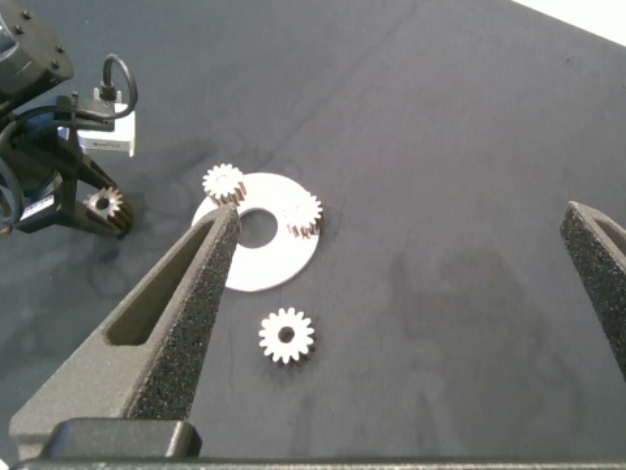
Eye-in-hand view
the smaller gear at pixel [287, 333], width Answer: Approximately 49mm.
